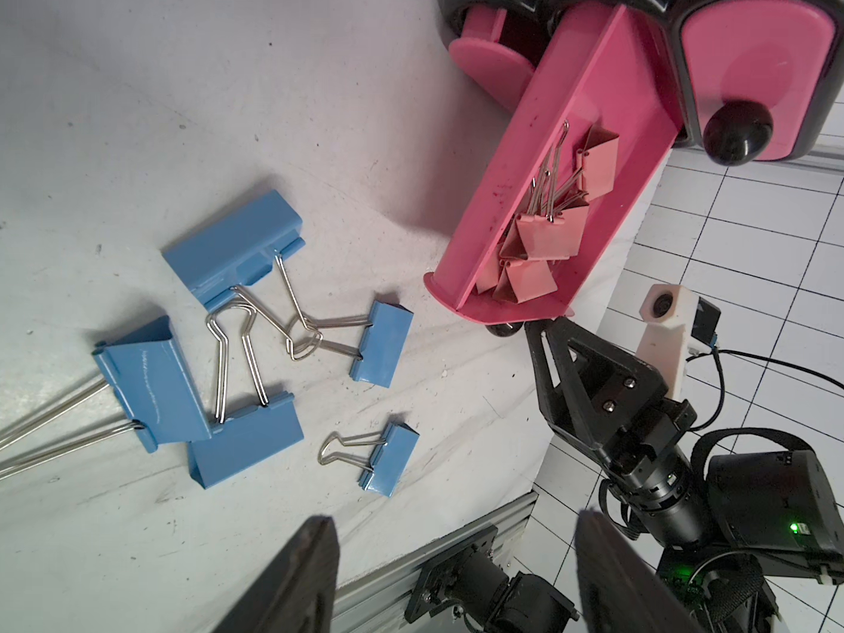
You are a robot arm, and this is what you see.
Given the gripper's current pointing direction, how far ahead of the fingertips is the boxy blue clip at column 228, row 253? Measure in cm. 9.6
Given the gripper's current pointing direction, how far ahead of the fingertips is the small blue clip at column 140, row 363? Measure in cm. 6.7
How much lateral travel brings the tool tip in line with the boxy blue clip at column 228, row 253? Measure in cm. left by 8.9
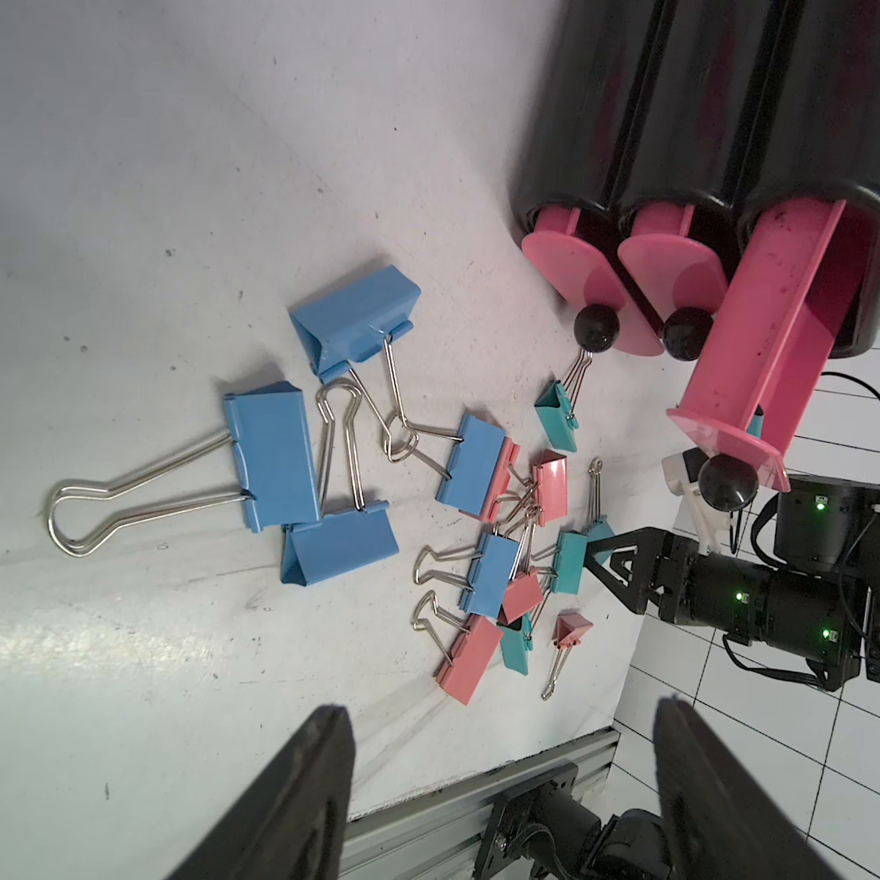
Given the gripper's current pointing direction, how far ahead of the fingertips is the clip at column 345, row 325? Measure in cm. 13.0
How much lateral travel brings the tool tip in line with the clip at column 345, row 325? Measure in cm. left by 5.5
